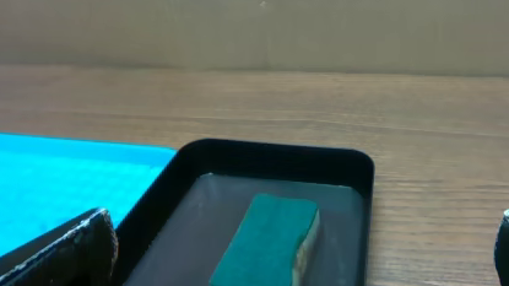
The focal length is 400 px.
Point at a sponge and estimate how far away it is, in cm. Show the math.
Position in the image: (259, 274)
Edges: (231, 243), (306, 267)
Size in the image = sqrt((306 - 231)^2 + (267 - 243)^2) = 79 px
Physical size ≈ 5.6 cm
Depth = focal length * physical size / size in the image = 400 * 5.6 / 79 = 28.4 cm
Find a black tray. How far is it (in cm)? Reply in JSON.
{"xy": [177, 228], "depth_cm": 34.5}
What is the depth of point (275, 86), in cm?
60.5
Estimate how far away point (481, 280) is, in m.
0.289
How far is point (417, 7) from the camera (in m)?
0.579
